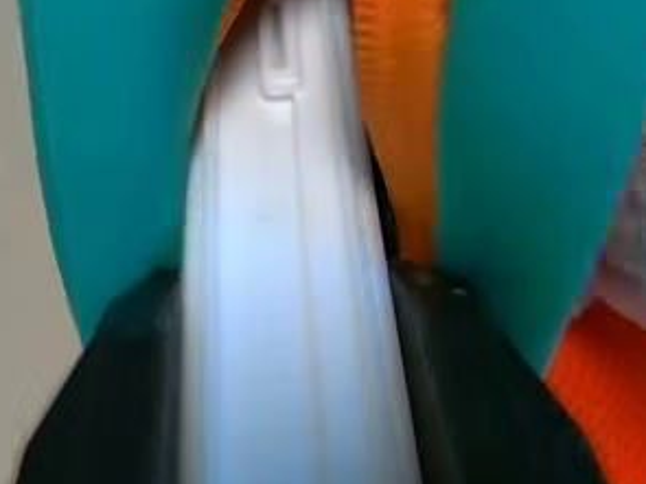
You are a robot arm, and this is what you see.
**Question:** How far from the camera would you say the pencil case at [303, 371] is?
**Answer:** 9.4 cm

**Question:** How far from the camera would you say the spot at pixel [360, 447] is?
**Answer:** 8.9 cm

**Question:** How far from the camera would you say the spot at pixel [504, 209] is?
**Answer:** 10.2 cm

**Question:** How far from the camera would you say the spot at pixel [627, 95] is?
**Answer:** 10.0 cm

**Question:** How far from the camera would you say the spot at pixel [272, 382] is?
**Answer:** 9.3 cm

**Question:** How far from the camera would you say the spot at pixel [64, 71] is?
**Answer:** 10.9 cm

